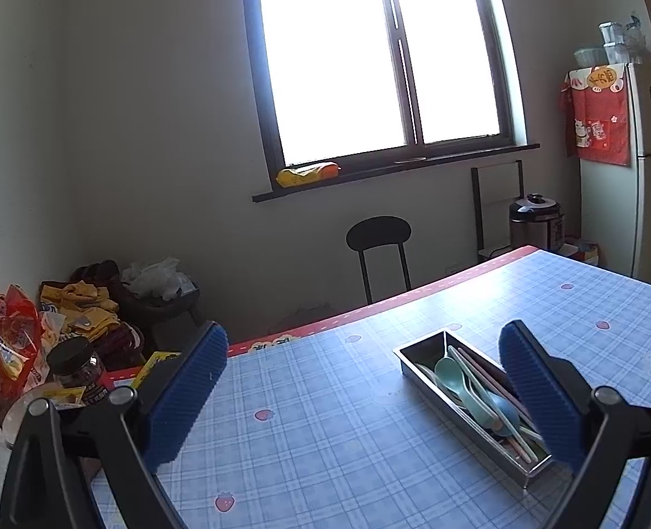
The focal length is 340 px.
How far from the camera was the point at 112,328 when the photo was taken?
0.771m

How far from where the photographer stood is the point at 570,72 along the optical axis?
1371mm

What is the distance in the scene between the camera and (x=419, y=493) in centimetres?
29.0

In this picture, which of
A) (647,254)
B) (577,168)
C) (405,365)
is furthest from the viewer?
(577,168)

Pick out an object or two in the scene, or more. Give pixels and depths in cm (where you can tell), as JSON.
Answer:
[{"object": "black stool", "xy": [378, 231], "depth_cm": 126.3}, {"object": "blue checked tablecloth", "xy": [321, 428], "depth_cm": 41.8}, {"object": "narrow steel tray", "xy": [423, 366], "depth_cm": 46.5}, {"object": "dark jar", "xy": [77, 367]}]

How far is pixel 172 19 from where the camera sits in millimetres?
1004

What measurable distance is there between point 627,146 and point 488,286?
4.720 feet

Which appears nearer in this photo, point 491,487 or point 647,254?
point 491,487

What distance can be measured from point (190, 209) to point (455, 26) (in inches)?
64.67

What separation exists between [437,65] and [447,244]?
3.073 ft

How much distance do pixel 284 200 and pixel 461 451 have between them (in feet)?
3.751

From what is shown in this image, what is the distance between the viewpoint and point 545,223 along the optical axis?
1.255 m

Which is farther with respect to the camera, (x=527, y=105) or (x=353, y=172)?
(x=527, y=105)

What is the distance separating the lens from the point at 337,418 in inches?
16.98

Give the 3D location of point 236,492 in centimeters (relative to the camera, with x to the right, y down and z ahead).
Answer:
(-11.3, 27.2, 32.9)

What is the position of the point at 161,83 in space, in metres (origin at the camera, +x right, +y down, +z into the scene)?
(-0.663, -0.672, 1.076)

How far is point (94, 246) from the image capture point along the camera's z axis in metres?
1.147

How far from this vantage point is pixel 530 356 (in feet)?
0.275
